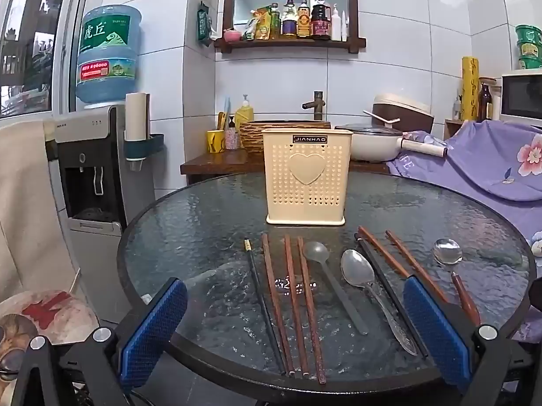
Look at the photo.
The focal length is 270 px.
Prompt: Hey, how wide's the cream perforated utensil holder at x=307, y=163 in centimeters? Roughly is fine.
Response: 13 cm

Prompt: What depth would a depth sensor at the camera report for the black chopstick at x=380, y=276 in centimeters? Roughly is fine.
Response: 30 cm

